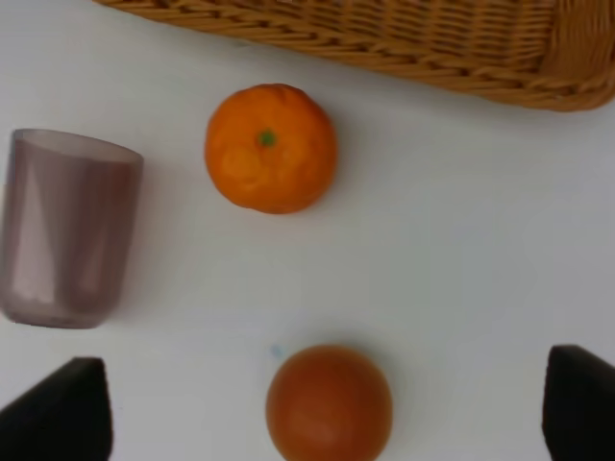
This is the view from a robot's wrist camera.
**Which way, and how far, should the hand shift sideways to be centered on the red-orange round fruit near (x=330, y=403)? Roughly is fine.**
right by 7 millimetres

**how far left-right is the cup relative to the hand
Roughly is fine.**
left by 125 millimetres

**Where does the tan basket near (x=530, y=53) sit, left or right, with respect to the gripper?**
right

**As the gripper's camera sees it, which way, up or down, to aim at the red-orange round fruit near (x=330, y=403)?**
down

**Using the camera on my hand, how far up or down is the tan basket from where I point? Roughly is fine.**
up by 42 millimetres

